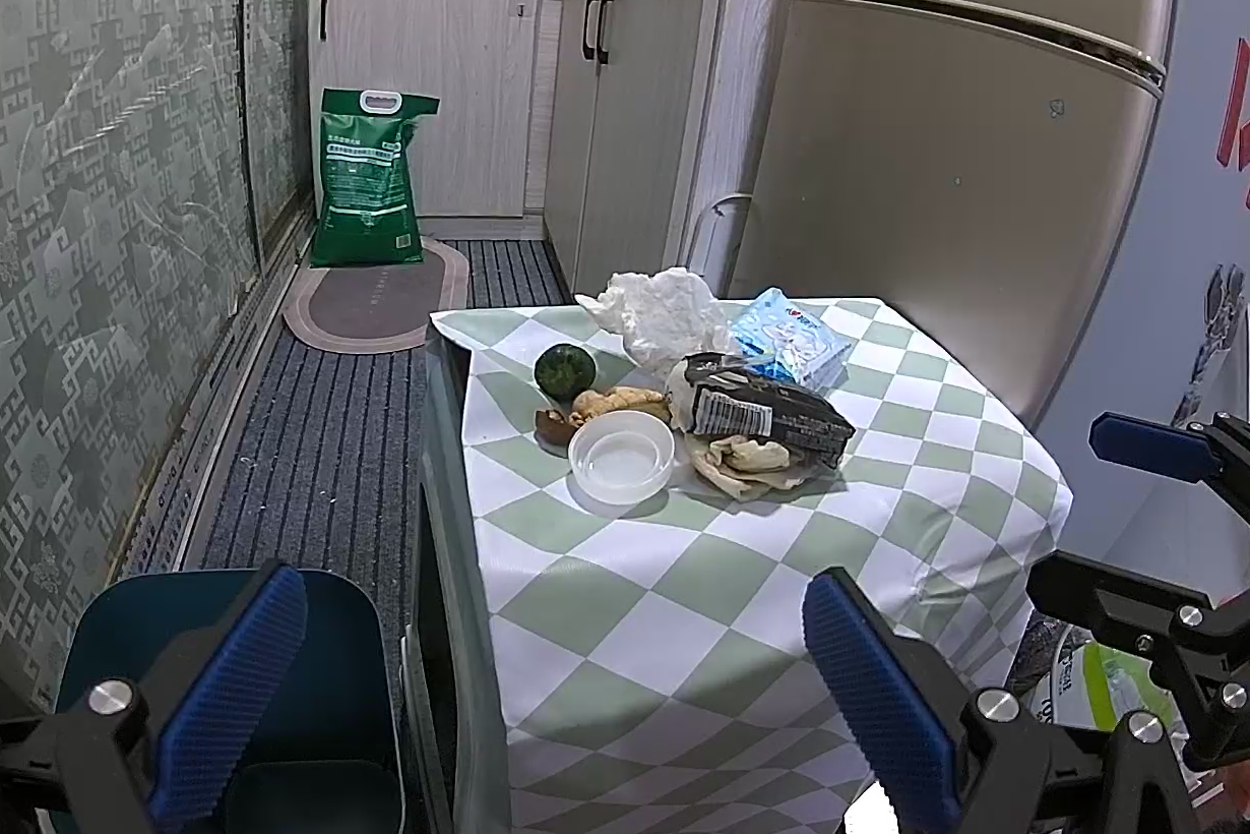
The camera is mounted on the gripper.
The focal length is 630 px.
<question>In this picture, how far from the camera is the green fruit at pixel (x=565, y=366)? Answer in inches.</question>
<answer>11.2 inches</answer>
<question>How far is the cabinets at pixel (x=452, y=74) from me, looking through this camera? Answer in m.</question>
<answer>1.306 meters</answer>
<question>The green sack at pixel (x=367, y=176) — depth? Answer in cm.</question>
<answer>131.5 centimeters</answer>
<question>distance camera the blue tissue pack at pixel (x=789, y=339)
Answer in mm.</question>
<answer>312 millimeters</answer>
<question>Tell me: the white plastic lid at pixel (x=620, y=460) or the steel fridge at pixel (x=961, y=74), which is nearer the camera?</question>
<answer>The white plastic lid</answer>
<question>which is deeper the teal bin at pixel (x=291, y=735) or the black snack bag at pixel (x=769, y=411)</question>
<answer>The teal bin</answer>
